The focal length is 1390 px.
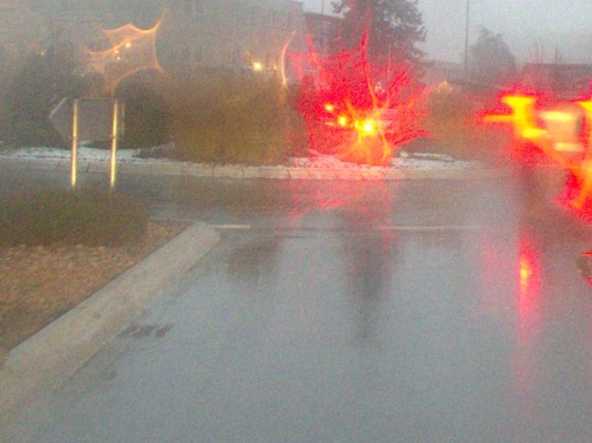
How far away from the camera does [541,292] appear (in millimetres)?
21037

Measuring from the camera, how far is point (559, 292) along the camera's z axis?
20997mm

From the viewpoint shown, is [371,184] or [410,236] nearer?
[371,184]

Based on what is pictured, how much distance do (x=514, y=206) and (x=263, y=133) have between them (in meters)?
5.54

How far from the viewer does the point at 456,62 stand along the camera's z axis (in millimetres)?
63589

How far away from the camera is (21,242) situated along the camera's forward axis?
12067mm

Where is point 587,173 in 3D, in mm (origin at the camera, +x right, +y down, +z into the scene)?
(4356, -671, 20581)

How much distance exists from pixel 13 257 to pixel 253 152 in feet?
44.3

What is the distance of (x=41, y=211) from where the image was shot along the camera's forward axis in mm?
12505

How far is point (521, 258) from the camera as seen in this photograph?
21204 mm

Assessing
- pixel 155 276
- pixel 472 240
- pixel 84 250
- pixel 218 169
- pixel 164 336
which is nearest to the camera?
pixel 164 336

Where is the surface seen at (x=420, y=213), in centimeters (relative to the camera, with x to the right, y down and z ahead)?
(273, -15, 3060)

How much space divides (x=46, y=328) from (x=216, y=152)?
53.3 ft

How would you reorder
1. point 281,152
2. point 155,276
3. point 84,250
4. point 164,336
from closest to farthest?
point 164,336 < point 155,276 < point 84,250 < point 281,152

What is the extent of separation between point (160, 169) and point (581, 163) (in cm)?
709

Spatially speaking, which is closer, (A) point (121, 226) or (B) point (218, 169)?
(A) point (121, 226)

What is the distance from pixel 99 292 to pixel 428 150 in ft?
60.7

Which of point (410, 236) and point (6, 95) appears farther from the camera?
point (410, 236)

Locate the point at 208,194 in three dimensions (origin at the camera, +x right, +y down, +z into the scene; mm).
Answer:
(-1523, -458, 24615)

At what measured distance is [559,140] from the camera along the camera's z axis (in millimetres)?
20928

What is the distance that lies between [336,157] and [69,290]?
15.4 meters

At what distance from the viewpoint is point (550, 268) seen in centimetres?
2107

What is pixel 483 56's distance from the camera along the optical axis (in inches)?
2485
